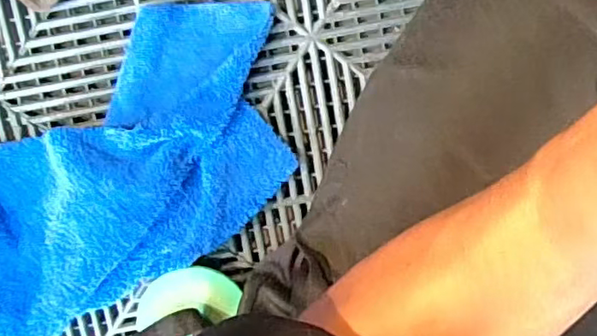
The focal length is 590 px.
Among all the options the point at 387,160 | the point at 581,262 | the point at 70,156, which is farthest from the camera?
the point at 70,156

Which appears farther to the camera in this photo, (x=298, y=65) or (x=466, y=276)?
(x=298, y=65)

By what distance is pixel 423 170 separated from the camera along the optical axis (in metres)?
0.392

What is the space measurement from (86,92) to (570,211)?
1.365ft

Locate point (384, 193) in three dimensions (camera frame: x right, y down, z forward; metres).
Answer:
(0.058, 0.017, 0.405)

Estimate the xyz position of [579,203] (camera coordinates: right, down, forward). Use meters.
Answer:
(0.105, 0.013, 0.225)

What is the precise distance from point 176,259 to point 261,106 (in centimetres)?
15.2

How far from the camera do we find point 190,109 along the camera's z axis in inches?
19.09

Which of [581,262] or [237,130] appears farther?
[237,130]

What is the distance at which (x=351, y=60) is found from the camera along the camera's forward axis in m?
0.513

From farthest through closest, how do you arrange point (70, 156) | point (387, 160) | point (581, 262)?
point (70, 156) > point (387, 160) > point (581, 262)

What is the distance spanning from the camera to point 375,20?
509 millimetres

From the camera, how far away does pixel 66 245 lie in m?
0.487

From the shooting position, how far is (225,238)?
51.2 cm

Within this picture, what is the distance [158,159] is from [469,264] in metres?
0.295

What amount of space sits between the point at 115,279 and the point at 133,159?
0.106 meters

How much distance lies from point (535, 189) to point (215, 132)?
306mm

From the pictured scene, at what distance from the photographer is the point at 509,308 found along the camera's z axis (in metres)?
0.257

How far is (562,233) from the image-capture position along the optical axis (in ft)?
0.764

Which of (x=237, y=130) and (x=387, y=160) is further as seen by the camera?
(x=237, y=130)

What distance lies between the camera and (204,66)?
48.8cm

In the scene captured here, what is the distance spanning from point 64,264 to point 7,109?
14.7 cm

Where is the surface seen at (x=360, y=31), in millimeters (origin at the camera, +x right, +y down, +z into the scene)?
(53, -119, 510)
